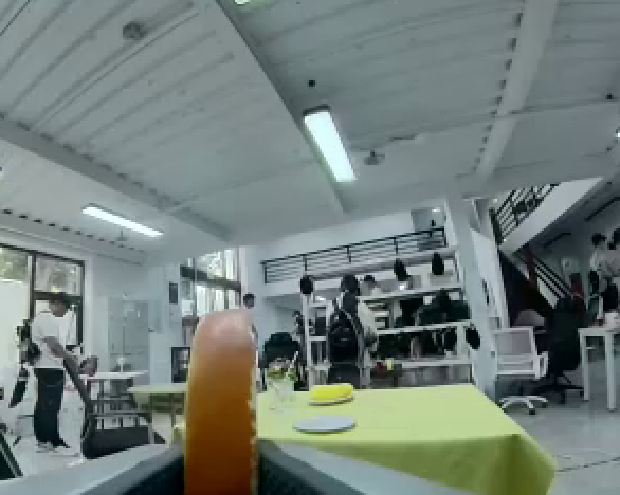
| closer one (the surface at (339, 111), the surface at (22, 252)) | The surface at (339, 111) |
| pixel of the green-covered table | (441, 438) |
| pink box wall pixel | Not in the image |
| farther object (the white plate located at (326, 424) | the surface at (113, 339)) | The surface at (113, 339) |
